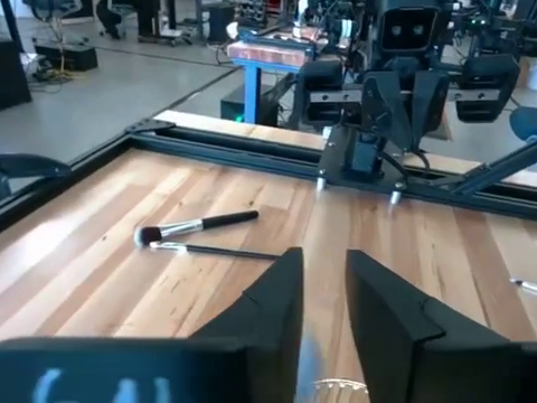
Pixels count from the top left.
Input: the makeup brush @ (147, 234) less than 10 centimetres from the end effector fingertips
Output: No
Input: Looking down the gripper's axis, how far ahead of the tips is the silver ferrule @ (191, 225) (centimeters)? A rough figure will do. Write numbers in words.
Output: Twenty-eight centimetres
Input: Tell me the sideways offset of the silver ferrule @ (191, 225) relative to the end effector. [centimeters] A rough figure will do. Write numbers in words.
Output: Thirteen centimetres to the left
